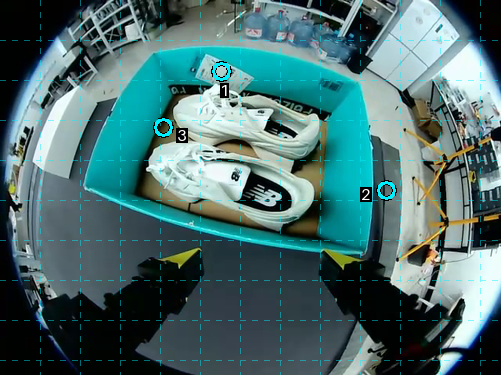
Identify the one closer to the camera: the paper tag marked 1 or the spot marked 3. Going with the paper tag marked 1.
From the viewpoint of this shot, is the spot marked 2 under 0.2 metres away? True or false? False
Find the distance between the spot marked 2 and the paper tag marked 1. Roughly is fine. I get 0.48 metres.
